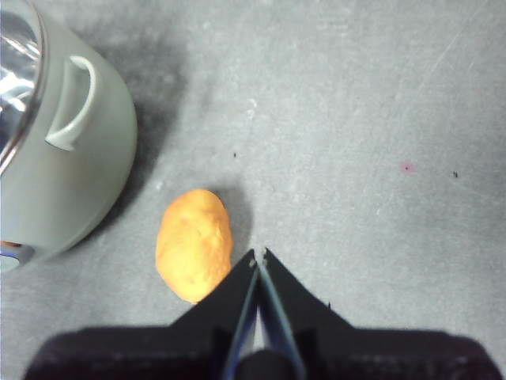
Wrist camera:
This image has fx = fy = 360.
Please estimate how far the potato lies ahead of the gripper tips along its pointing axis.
Approx. 5 inches

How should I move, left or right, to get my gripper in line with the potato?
Left

